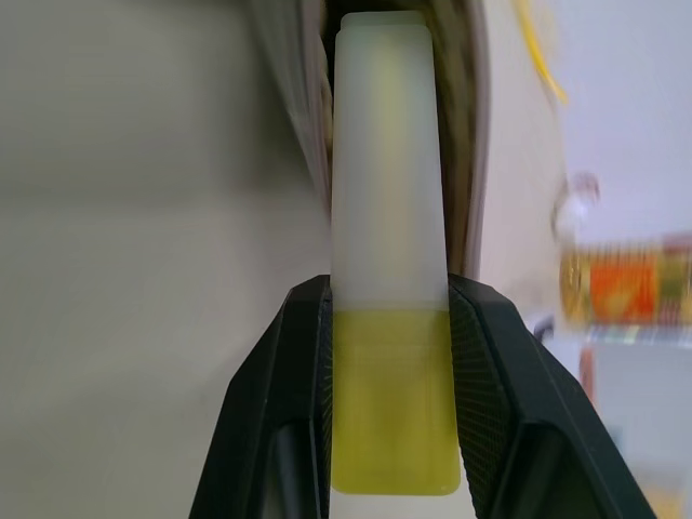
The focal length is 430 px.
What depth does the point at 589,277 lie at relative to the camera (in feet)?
1.67

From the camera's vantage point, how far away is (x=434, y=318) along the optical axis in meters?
0.09

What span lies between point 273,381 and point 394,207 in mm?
48

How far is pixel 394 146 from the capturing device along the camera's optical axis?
0.323 feet

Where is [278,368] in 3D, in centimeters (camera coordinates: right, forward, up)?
(-1.0, 6.5, -1.6)

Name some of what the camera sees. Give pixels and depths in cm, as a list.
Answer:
- highlighter [389,271]: 9.0 cm

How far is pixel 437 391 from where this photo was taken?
0.08 m

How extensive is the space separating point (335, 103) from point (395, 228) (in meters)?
0.04

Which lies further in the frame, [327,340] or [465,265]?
[465,265]

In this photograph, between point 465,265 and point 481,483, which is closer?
point 481,483

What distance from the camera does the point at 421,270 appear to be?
9.0 cm

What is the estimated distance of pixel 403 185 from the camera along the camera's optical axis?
0.315 feet

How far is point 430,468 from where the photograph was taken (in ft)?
0.27

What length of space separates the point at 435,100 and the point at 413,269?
4.4 cm

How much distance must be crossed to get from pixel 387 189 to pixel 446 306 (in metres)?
0.03

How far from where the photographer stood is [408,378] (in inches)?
3.29

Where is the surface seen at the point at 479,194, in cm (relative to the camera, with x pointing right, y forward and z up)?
(3.5, 10.9, 1.7)
